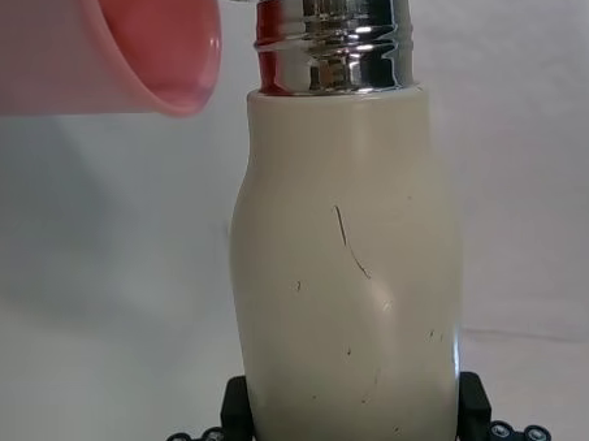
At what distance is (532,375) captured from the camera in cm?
50.2

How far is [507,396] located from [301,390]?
17.77 inches

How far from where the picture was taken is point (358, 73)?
0.384 feet

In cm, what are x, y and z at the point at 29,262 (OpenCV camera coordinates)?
(-9.8, 1.5, 19.6)

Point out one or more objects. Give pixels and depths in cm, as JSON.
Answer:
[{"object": "cup lid", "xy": [72, 22], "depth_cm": 11.3}, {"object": "thermos", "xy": [350, 297], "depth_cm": 12.6}]

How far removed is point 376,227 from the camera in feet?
0.399

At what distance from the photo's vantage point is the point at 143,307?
0.264 meters

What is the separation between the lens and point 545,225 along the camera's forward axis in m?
0.493

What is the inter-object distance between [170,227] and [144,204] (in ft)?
0.087

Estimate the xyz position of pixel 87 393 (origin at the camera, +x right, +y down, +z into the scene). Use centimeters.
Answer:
(-8.6, 7.3, 22.0)

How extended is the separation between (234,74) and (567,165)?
13.14 inches

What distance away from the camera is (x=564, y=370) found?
494 mm

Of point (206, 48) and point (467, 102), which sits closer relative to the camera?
point (206, 48)

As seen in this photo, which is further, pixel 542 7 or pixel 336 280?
pixel 542 7

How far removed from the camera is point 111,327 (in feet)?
0.781

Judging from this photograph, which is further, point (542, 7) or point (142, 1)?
point (542, 7)

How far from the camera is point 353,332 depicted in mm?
129

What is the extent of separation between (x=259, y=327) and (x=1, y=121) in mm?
124
